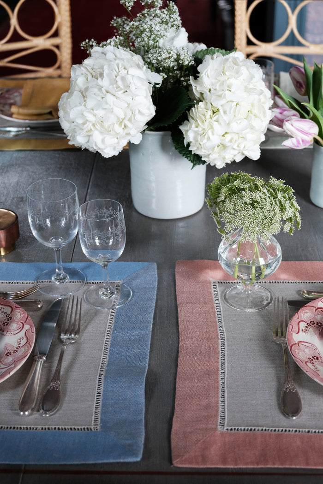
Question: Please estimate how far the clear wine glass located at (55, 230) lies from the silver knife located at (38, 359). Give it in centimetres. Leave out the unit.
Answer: 21.6

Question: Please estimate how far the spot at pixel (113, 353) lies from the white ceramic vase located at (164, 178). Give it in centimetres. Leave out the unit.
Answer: 37.4

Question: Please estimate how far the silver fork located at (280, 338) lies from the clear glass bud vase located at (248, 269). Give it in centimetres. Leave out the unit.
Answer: 11.5

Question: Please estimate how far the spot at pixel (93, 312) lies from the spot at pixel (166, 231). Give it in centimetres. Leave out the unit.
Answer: 27.7

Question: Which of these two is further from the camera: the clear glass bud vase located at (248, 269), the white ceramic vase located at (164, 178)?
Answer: white ceramic vase

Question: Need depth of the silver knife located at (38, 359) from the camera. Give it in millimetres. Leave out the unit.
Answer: 1034

